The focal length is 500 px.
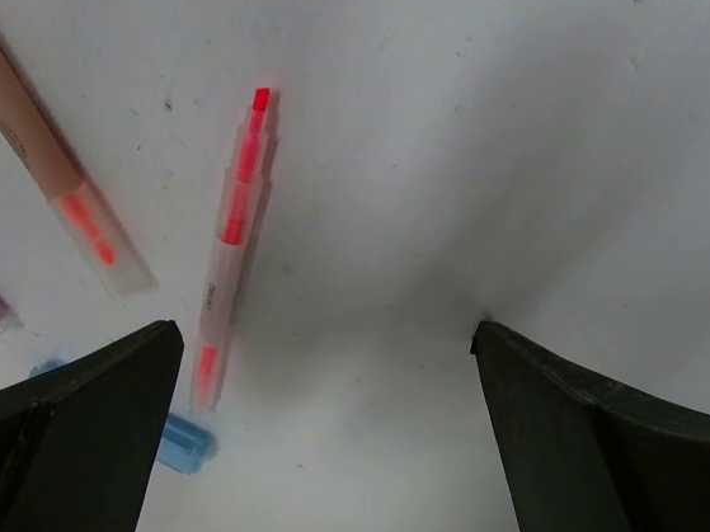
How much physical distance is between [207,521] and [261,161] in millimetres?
239

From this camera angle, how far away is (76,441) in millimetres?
93

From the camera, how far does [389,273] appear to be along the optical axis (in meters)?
0.14

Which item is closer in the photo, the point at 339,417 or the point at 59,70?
the point at 59,70

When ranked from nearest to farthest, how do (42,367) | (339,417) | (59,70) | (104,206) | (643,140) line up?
(643,140)
(59,70)
(104,206)
(339,417)
(42,367)

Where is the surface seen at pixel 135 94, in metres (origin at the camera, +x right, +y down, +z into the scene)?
(-0.057, -0.045, 0.128)

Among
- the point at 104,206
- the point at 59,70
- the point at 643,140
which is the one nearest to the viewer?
the point at 643,140

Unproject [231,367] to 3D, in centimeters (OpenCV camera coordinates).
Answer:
(-4.7, 3.9, 18.8)

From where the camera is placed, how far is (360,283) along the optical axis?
5.85 inches

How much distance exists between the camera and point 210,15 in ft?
0.37

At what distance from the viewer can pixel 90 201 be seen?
15.1cm

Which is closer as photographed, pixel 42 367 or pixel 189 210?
pixel 189 210

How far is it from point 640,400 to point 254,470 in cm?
19.0

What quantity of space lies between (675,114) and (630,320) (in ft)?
0.18

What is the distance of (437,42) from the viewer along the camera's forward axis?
0.10 m

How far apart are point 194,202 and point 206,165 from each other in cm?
1.4

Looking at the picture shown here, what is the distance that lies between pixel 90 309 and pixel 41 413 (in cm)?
11.6

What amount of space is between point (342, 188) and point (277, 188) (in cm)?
1.8

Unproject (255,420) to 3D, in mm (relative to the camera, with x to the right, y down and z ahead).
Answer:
(-42, 65, 206)

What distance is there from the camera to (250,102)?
12.2 cm

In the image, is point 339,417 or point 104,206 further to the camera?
point 339,417

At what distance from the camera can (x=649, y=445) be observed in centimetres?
6.6

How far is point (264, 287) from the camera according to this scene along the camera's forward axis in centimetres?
15.9
